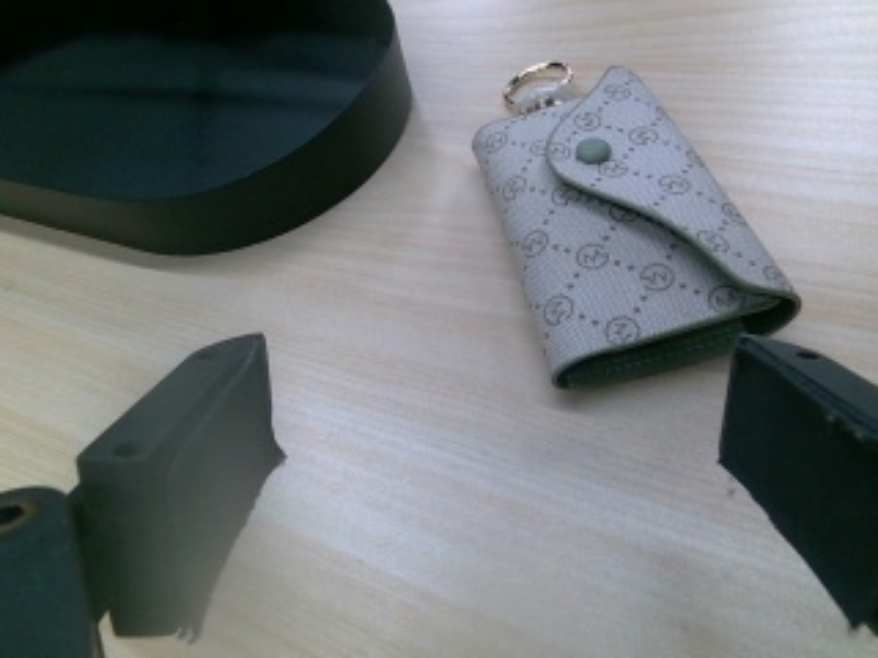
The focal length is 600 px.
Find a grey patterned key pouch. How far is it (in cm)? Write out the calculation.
Position in the image: (651, 278)
Edge pixels: (521, 276), (719, 188)
Apparent size = √((719 − 521)² + (276 − 188)²) = 217 px
Physical size ≈ 6.0 cm
Depth = focal length × physical size ÷ apparent size = 600 × 6.0 ÷ 217 = 16.6 cm
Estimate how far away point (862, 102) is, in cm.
20.7
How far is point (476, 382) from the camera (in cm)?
17.4
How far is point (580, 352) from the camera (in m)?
0.153
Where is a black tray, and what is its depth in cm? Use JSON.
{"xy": [163, 127], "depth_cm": 28.1}
